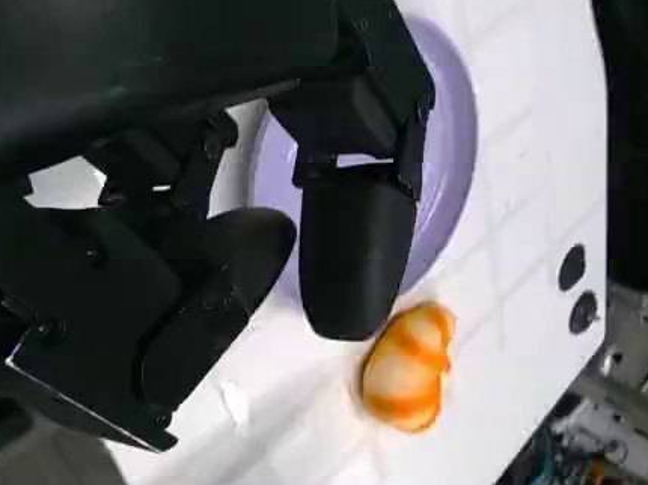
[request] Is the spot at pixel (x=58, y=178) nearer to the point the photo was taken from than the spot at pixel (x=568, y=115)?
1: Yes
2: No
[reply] 1
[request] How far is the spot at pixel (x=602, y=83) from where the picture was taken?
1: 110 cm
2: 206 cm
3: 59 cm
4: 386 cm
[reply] 3
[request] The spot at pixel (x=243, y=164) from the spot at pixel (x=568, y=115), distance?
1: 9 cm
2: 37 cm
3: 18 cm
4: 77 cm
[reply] 2
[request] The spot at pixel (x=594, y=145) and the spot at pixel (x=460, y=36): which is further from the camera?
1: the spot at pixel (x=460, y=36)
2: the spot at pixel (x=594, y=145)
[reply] 2
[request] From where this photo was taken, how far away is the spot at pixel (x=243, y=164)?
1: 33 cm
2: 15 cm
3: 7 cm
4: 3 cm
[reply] 1
